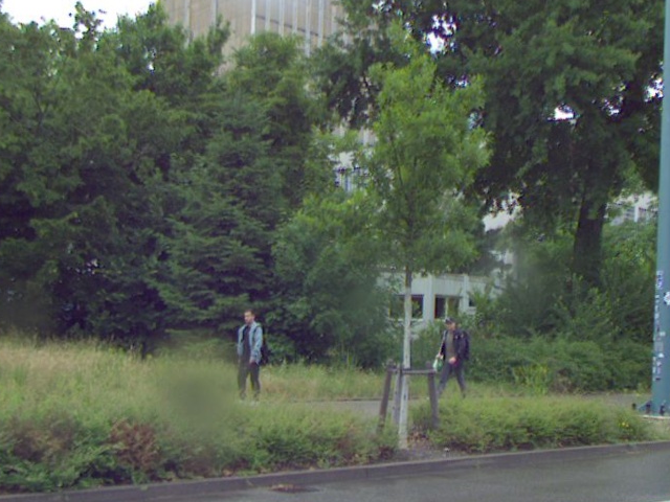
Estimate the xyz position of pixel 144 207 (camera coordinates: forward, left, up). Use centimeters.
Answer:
(2953, 547, 121)

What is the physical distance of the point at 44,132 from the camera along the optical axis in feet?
94.6

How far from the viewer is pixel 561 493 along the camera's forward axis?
10.9 m

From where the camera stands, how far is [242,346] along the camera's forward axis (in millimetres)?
18675

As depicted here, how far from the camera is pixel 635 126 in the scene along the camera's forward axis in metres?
29.7

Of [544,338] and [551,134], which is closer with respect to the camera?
[544,338]

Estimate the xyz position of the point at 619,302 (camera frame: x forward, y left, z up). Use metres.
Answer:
(30.07, -7.79, -1.44)

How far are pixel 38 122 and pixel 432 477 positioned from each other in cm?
1972

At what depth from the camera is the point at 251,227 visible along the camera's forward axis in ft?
82.4

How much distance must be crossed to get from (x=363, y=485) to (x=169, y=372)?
921 centimetres

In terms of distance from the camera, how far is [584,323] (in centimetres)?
2847

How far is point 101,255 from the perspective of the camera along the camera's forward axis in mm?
27754

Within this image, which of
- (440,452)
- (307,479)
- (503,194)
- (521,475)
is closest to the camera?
(307,479)

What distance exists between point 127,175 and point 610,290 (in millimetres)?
14532

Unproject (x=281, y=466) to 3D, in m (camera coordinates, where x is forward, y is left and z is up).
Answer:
(11.65, 0.62, -2.35)

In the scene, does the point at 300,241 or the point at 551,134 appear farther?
the point at 551,134

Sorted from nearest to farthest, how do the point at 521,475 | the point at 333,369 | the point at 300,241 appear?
the point at 521,475 → the point at 333,369 → the point at 300,241

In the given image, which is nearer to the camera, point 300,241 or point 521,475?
point 521,475

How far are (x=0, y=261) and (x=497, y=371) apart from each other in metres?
12.8

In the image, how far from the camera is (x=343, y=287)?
24.9 metres

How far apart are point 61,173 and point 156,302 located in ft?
17.0

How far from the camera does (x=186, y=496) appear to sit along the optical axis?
33.3ft

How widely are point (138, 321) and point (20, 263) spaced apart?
3660mm
